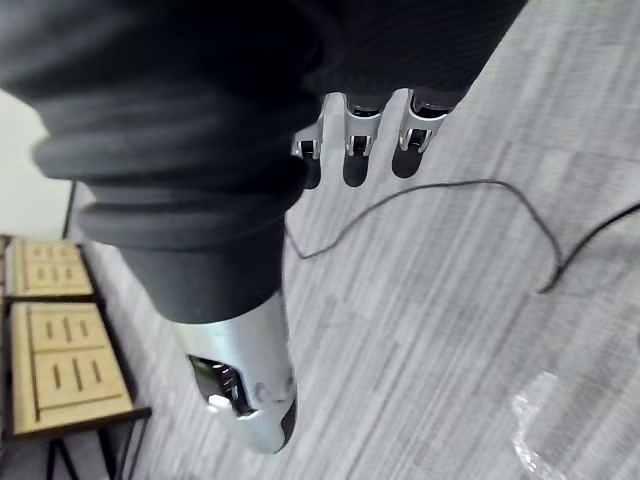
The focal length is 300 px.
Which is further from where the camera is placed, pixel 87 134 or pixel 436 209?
pixel 436 209

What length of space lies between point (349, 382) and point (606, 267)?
0.593m

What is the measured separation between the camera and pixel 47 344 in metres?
1.597

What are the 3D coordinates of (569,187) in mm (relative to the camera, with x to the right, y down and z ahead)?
(469, -115, 545)

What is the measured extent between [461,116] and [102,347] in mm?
2075

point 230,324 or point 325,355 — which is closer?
point 230,324

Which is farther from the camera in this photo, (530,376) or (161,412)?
(161,412)

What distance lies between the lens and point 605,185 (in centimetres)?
50.8

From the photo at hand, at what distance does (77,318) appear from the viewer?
1.874 meters

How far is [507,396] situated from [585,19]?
74.1cm

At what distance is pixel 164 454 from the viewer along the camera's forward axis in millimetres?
1477

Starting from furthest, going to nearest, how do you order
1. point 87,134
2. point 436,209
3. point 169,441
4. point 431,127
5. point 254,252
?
1. point 169,441
2. point 436,209
3. point 431,127
4. point 254,252
5. point 87,134

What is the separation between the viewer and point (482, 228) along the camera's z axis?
0.638 metres

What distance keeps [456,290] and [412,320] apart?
124mm

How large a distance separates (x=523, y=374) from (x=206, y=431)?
1244 millimetres

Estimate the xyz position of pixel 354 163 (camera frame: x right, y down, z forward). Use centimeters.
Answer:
(2.9, -5.8, 20.1)

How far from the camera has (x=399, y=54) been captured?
0.063m

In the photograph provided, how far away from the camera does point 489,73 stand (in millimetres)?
693

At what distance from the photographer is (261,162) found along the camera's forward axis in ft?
0.178

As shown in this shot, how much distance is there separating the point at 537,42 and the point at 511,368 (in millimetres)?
670

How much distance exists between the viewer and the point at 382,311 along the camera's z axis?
77.5cm

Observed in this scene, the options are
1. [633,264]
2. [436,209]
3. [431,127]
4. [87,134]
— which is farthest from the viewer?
[436,209]

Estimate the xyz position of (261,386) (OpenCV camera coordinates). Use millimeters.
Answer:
(-13, 36, 80)
